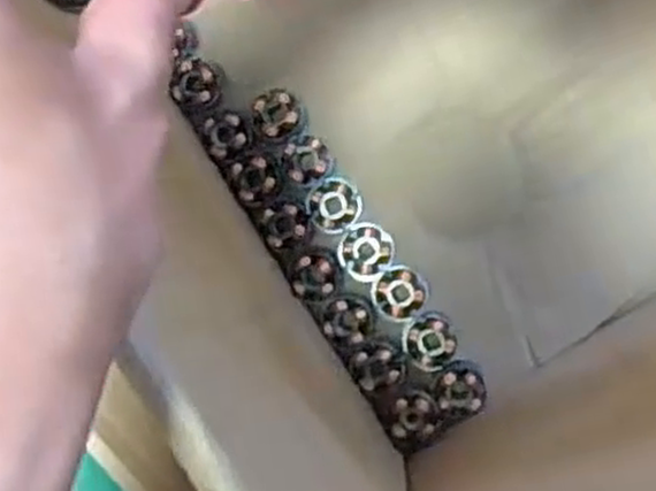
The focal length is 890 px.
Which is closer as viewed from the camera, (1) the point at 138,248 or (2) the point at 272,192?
(1) the point at 138,248

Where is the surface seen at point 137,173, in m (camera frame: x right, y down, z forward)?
(-0.038, -0.015, 0.177)

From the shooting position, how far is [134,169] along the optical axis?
0.176 meters

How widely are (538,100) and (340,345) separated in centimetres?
17.8

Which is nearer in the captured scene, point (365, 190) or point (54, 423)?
point (54, 423)

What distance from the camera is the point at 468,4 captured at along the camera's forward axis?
1.635 ft

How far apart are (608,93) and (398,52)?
0.396 feet

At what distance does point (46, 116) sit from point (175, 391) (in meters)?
0.092

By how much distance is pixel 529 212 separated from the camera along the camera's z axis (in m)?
0.503

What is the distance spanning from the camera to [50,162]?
15.7cm

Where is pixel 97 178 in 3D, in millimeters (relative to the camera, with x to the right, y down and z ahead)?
(-43, -12, 164)

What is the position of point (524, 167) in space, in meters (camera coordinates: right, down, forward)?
(0.112, -0.045, 0.504)

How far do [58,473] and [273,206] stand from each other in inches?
13.18

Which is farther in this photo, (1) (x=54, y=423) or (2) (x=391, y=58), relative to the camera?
(2) (x=391, y=58)

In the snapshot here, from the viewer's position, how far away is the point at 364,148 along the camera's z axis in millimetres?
508

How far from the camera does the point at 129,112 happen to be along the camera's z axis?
0.585ft

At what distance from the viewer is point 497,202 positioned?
0.504 metres

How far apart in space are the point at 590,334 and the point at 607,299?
0.022 m

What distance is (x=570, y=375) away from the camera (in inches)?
17.52

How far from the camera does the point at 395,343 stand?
1.597ft

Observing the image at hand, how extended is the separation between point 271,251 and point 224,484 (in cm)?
27.2
